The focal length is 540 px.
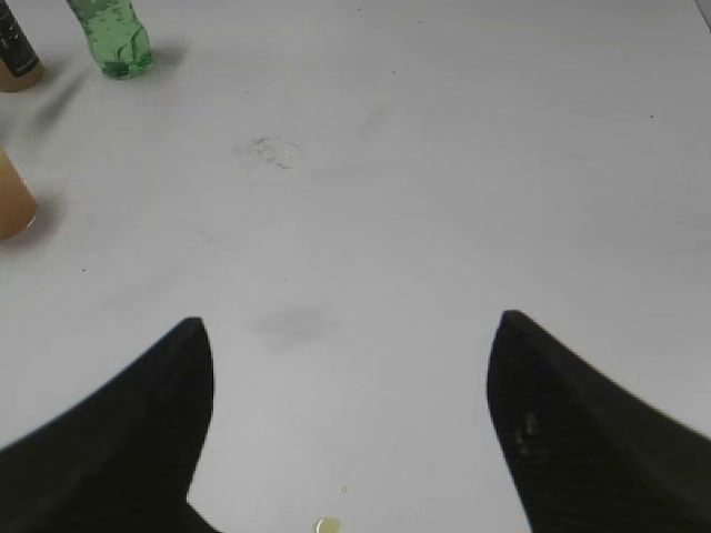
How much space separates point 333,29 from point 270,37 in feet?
0.229

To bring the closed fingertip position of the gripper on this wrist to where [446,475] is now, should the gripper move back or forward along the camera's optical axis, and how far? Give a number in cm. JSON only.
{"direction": "forward", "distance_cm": 18.9}

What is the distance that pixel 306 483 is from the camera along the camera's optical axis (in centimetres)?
31.2

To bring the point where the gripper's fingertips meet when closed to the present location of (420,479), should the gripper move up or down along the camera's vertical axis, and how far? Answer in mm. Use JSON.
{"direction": "down", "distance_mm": 106}

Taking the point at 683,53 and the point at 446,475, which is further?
the point at 683,53

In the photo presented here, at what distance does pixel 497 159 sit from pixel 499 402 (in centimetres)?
37.1

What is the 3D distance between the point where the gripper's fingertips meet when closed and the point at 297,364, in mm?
244

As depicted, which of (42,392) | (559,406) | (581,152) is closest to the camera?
(559,406)

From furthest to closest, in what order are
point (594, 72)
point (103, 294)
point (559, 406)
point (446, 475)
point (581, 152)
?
point (594, 72) > point (581, 152) > point (103, 294) > point (446, 475) > point (559, 406)

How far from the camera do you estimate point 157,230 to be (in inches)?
17.20

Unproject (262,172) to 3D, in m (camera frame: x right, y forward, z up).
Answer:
(-0.082, 0.471, 0.064)

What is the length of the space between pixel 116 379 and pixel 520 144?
43.5cm

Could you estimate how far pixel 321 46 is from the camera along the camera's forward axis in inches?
22.95

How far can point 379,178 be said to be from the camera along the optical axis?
1.502ft

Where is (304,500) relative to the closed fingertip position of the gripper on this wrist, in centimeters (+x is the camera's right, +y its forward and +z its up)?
(-2.9, 18.6, -11.7)

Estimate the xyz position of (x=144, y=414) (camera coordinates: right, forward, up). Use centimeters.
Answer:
(-3.2, 8.2, -2.5)

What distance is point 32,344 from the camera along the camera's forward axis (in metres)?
0.379

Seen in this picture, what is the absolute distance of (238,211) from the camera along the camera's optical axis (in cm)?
44.4

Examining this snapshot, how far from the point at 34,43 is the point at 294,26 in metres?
0.297

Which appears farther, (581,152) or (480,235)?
(581,152)

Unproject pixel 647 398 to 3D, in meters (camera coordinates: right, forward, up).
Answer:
(0.173, 0.329, -0.091)

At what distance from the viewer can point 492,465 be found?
31.1cm

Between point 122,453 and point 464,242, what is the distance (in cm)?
35.6

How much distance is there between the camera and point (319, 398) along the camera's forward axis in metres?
0.342

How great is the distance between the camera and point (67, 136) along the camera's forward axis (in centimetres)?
51.9

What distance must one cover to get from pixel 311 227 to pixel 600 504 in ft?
1.186
